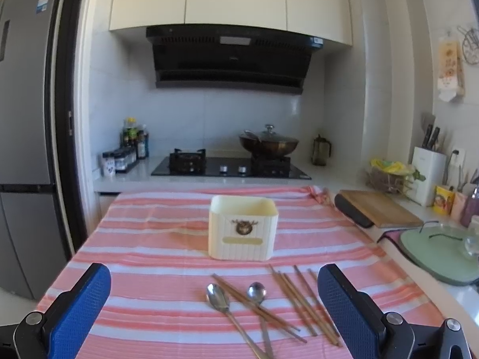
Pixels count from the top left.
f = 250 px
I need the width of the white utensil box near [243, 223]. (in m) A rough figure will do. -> 0.16 m
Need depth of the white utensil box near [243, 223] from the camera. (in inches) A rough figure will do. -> 22 in
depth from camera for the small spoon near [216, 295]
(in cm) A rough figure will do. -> 44 cm
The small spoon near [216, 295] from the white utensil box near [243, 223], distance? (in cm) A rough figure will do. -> 18 cm
